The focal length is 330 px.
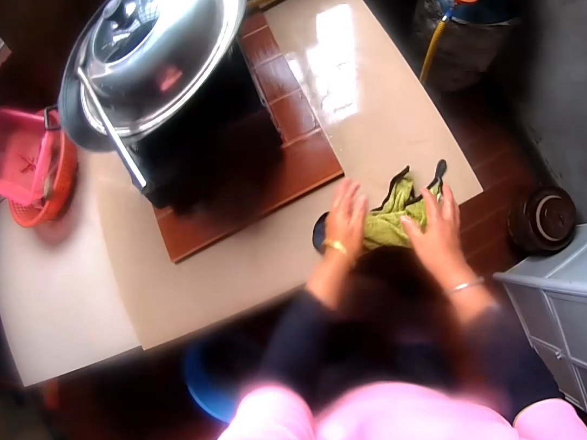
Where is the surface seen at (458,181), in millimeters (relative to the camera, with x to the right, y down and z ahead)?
(301, -68, 554)

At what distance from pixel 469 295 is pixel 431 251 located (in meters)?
0.084

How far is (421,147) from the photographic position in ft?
1.936

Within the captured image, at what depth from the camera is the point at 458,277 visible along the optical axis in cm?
39.7

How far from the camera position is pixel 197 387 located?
966mm

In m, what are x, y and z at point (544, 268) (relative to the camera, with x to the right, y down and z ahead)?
(0.763, 0.173, 0.806)

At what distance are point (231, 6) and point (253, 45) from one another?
242mm

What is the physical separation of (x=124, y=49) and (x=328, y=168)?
41.7cm

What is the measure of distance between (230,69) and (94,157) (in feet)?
1.400

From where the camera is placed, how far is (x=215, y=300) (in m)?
0.670

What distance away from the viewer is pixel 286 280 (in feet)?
2.084

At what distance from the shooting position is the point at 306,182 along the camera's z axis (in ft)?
2.011

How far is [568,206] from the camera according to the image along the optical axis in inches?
32.04

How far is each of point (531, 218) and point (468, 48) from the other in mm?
593

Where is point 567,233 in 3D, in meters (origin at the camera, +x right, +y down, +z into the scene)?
(0.884, 0.069, 0.814)

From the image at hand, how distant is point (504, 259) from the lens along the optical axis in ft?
3.585

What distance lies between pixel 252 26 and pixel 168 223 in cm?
48.7

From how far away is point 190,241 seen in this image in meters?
0.659
